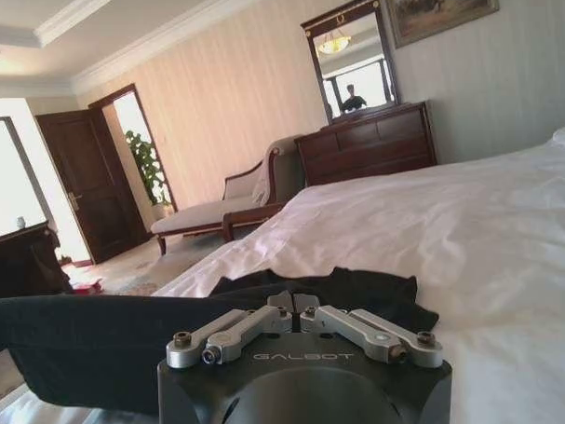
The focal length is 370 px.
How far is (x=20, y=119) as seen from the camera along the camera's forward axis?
420.6 centimetres

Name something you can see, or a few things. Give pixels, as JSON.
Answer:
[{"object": "black cloth", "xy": [92, 341]}]

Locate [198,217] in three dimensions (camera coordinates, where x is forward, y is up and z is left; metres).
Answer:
(3.907, -0.062, 0.901)

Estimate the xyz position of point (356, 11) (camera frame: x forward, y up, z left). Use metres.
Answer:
(3.292, 1.794, -0.658)

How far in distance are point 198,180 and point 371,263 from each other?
4045mm

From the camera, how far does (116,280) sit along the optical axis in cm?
367.4

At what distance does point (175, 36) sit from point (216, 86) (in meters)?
0.752

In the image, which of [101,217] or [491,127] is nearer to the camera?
[491,127]

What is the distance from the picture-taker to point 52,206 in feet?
14.483

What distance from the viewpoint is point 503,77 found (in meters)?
3.037

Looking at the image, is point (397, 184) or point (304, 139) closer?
point (397, 184)

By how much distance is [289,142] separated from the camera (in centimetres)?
337.8

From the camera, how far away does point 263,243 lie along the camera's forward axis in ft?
3.884

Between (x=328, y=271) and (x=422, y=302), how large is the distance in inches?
9.69

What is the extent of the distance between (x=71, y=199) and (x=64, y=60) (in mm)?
1651

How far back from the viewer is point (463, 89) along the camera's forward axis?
124.89 inches

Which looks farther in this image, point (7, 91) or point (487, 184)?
point (7, 91)

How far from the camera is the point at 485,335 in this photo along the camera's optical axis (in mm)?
456
